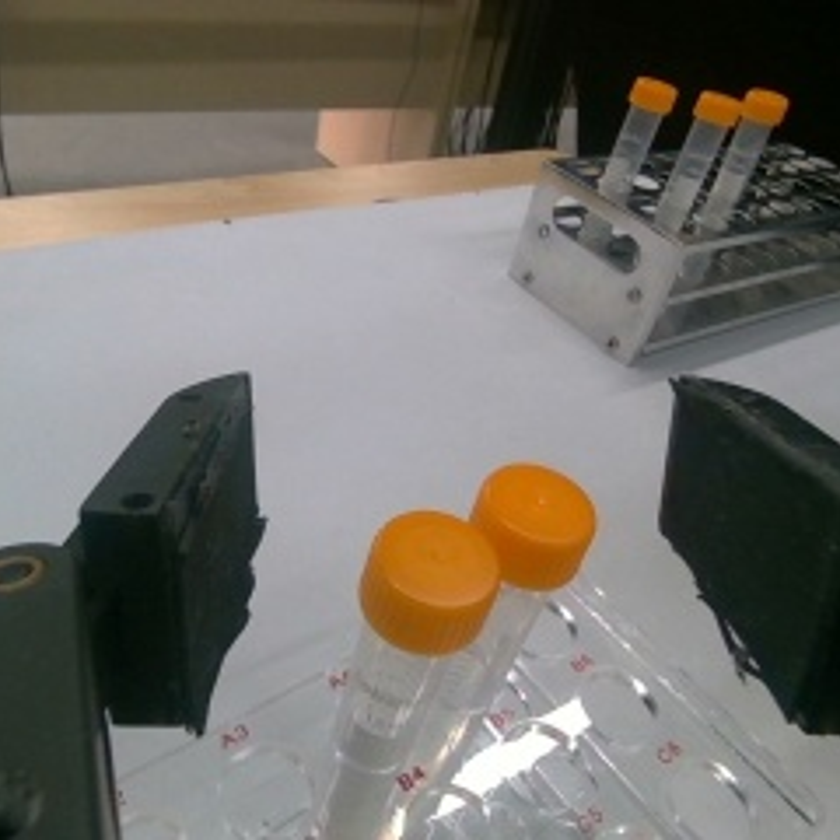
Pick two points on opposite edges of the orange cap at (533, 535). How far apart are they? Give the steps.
Actual span: about 2.1 cm
Opposite edges: (533, 467), (533, 589)
Span in pixels = 589 - 467 = 122 px
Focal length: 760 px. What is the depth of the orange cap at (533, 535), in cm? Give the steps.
Distance from the camera = focal length * actual span / span in pixels = 760 * 2.1 / 122 = 13.1 cm
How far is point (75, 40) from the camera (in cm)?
137.1
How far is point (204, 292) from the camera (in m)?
0.39
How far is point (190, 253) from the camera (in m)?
0.42
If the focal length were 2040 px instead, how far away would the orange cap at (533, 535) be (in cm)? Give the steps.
Distance from the camera = focal length * actual span / span in pixels = 2040 * 2.1 / 122 = 35.1 cm
